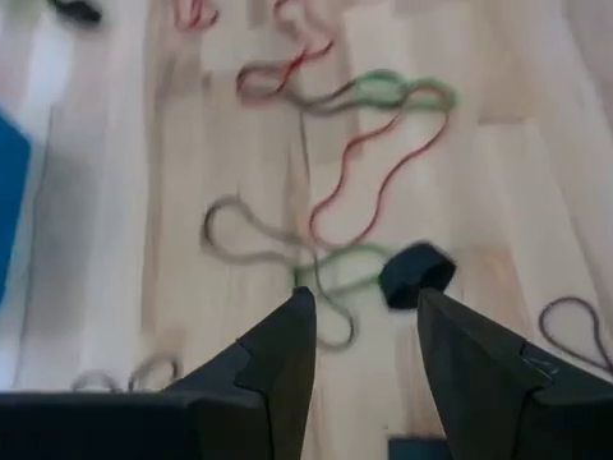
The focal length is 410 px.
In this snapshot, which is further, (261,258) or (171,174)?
(171,174)

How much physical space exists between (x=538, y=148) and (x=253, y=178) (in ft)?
0.695

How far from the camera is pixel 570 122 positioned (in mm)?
291

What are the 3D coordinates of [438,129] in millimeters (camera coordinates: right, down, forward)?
(101, -76, 309)

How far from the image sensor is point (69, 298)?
1.039 feet

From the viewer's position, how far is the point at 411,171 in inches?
11.84

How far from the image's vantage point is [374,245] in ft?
0.939

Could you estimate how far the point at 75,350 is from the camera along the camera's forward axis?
0.300 metres

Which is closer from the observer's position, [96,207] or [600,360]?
[600,360]

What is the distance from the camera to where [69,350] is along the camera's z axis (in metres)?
0.301

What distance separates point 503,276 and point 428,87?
15.9 centimetres

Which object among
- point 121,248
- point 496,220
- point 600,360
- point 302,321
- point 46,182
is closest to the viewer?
point 302,321

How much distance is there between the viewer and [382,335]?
0.264 metres

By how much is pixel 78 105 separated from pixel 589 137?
42.4cm

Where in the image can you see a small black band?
(415, 276)

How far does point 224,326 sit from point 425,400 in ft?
0.459

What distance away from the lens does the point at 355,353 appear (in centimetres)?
26.3

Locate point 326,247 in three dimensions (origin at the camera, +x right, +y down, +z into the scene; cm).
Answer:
(1.4, 1.2, 29.3)
